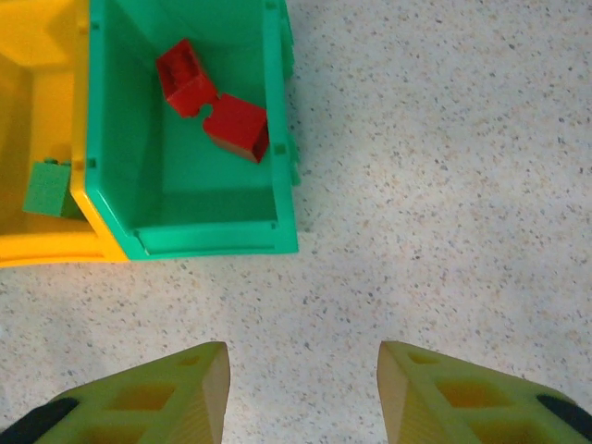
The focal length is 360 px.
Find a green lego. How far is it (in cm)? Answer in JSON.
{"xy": [48, 198], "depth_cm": 26.3}
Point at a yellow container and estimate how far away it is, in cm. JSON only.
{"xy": [43, 32], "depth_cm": 26.2}
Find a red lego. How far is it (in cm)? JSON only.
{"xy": [188, 87], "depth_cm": 24.1}
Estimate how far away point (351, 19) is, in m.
0.289
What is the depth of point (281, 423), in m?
0.260
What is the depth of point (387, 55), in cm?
28.2
